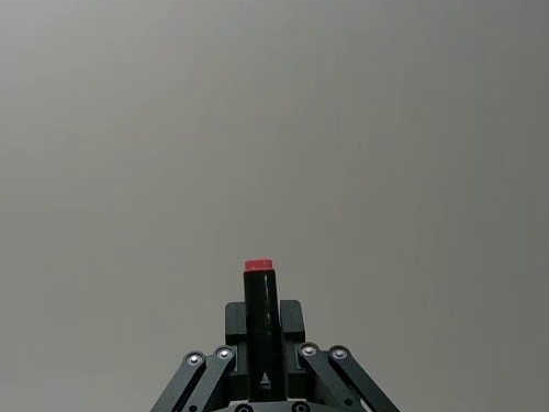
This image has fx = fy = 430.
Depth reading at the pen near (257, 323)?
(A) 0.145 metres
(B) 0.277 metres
(A)

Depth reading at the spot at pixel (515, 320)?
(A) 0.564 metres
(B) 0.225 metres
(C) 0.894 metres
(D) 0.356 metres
(D)

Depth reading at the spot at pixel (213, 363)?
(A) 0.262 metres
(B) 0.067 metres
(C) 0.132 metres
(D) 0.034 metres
(C)

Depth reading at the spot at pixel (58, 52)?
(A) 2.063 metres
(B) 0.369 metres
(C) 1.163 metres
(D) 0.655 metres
(B)

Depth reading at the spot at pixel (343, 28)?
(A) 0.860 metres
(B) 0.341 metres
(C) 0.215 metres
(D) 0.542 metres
(B)

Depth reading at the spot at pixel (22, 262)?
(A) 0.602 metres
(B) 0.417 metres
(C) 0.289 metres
(B)

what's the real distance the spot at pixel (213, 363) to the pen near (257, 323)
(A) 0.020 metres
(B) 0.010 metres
(A)

